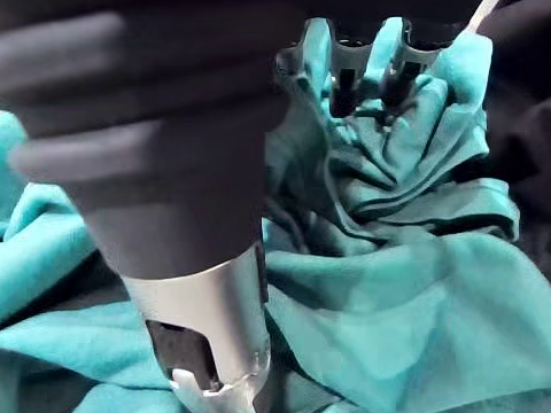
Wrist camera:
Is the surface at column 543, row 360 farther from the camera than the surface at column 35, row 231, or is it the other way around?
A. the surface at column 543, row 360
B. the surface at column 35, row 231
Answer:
B
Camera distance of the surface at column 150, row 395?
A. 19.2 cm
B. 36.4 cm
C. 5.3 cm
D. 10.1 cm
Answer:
D
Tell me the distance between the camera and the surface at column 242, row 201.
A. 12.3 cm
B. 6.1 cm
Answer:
B
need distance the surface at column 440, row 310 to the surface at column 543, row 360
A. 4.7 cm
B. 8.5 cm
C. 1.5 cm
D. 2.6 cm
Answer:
D
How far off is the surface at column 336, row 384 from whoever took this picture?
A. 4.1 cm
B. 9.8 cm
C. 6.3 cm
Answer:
B
